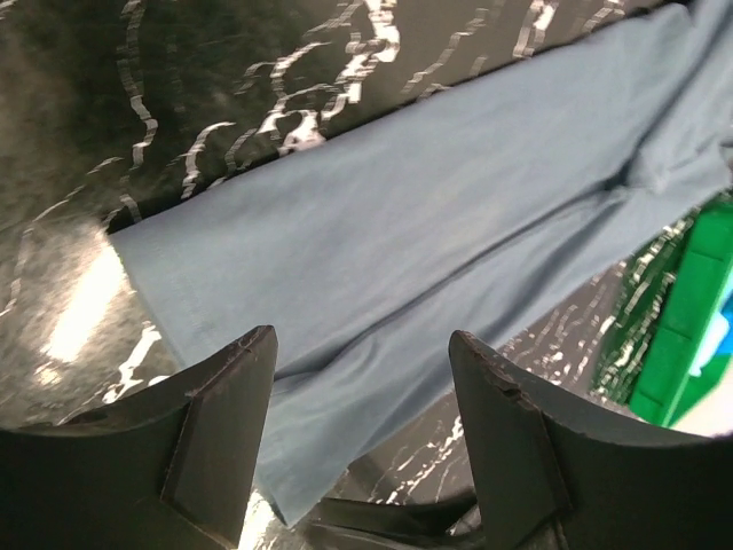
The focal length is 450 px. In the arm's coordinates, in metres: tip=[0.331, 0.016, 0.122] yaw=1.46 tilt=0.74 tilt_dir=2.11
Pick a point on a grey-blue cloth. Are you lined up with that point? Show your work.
Grey-blue cloth: at (459, 212)
Where the gripper would land if lowered vertically: (237, 240)
Offset right in the image ≈ 0.160 m
Offset up in the image ≈ -0.011 m, ignoring height (the point only appears above the landing spot because of the viewpoint)
Image right, in the arm's axes = (cos(yaw), sin(yaw)) = (cos(1.46), sin(1.46)) = (0.111, 0.994)
Image up, in the arm's axes = (-sin(yaw), cos(yaw)) = (-0.994, 0.111)
Move = offset right × image right + offset up × image up = 0.160 × (0.111, 0.994) + (-0.011) × (-0.994, 0.111) = (0.029, 0.158) m
New position = tip + move = (0.331, 0.016) + (0.029, 0.158) = (0.360, 0.174) m
Distance to move = √(0.029² + 0.158²) = 0.161 m
Lined up (within 0.02 m)? 0.161 ≥ 0.02, so no
